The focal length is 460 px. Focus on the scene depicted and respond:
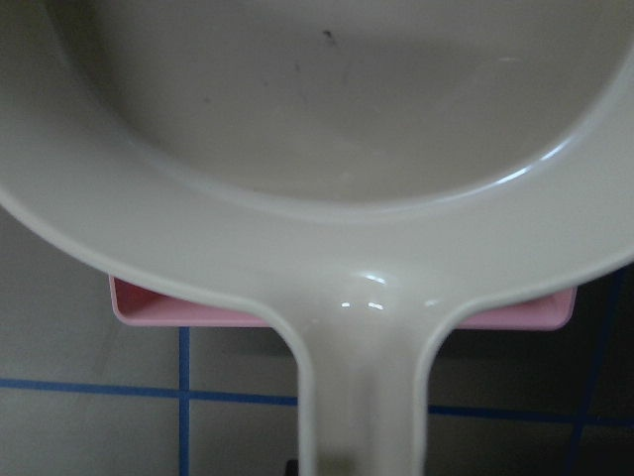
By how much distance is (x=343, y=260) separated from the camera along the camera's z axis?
0.146m

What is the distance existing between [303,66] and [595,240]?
0.112 m

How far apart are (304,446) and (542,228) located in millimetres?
95

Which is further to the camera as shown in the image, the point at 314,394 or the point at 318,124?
the point at 318,124

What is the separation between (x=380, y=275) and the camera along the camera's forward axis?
0.460ft

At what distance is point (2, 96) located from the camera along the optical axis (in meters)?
0.136

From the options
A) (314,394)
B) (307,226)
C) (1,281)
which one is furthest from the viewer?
(1,281)

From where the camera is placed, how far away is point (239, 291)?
125mm

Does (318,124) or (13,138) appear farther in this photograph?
(318,124)

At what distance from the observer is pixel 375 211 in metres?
0.167

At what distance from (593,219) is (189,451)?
459 mm

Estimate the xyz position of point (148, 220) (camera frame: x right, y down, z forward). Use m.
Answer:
(-0.051, -0.006, 0.140)

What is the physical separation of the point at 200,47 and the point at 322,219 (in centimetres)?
7.6

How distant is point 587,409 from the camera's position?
18.00 inches

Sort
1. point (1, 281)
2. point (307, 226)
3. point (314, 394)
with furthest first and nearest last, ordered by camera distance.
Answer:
point (1, 281) → point (307, 226) → point (314, 394)

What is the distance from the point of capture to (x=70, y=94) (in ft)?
0.518

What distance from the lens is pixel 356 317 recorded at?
131 mm

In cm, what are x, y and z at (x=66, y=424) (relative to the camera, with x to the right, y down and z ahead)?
(-25.6, 18.8, 46.8)

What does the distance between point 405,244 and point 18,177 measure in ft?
0.373

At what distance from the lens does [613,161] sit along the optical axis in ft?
0.490

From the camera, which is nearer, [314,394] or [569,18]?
[314,394]

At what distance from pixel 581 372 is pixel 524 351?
0.206 ft

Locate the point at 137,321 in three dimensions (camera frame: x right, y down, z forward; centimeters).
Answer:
(-12.7, 5.7, 32.5)
